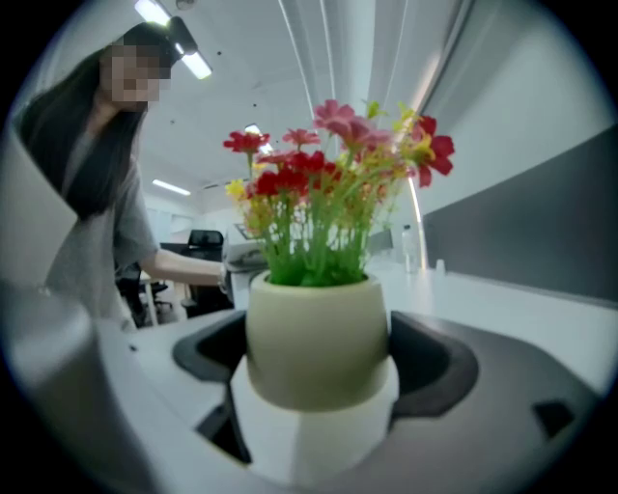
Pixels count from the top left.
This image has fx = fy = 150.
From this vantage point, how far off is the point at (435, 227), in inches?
That's 18.3 in.
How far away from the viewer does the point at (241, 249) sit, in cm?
19.9 cm, roughly.
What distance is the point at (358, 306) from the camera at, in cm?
The point at (358, 306) sits about 6.2 cm away.
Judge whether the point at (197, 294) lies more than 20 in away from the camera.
yes
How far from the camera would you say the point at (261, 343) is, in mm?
63 mm or so.
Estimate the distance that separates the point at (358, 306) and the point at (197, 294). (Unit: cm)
Looks like 125.2 cm.
